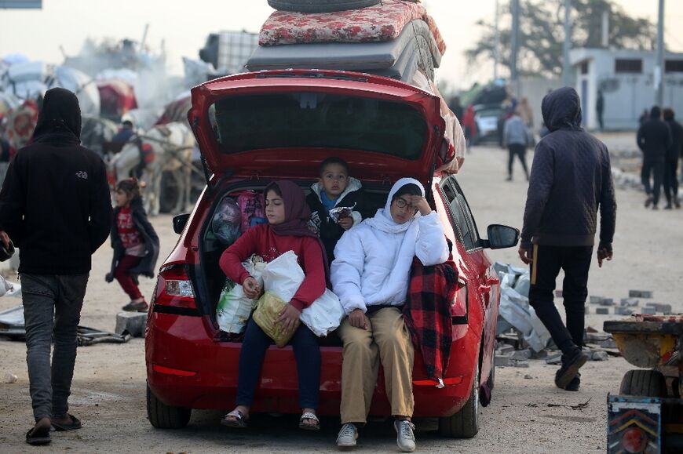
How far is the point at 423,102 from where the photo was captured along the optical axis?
6.58 meters

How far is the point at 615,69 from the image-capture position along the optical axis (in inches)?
2589

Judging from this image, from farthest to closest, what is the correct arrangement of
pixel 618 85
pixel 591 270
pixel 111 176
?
pixel 618 85 → pixel 111 176 → pixel 591 270

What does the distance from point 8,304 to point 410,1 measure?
498 centimetres

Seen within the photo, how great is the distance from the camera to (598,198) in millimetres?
8531

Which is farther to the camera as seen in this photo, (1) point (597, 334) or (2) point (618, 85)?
(2) point (618, 85)

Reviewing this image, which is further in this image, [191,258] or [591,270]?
[591,270]

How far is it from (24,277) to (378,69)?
2.84 m

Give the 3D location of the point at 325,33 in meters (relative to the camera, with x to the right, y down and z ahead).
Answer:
(-0.11, -1.31, 8.52)

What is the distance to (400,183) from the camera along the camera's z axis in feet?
22.4

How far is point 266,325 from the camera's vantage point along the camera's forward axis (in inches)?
254

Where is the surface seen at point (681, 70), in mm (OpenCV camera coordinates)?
(17999, -8282, 66812)

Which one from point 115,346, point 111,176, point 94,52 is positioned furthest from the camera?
point 94,52

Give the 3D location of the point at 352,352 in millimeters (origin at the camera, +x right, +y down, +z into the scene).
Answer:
(54, 635, 6375)

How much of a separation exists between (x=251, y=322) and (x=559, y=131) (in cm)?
306

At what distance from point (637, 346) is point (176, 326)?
2342 mm

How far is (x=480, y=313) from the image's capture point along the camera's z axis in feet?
22.4

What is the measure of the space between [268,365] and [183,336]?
0.47 m

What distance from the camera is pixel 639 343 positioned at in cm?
566

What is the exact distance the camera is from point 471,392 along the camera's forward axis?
658cm

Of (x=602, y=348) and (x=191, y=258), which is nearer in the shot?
(x=191, y=258)

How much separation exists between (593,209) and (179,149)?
614 inches

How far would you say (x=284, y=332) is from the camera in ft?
21.2
